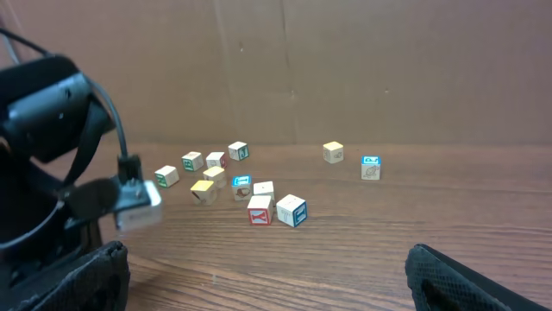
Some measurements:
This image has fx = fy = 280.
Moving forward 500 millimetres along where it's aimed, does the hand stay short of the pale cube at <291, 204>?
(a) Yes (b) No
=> (b) No
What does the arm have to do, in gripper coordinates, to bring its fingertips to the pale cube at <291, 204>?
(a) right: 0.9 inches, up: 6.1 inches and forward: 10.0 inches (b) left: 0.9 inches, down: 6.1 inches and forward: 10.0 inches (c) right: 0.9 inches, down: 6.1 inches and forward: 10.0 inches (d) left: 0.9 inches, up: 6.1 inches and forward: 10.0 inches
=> (c) right: 0.9 inches, down: 6.1 inches and forward: 10.0 inches
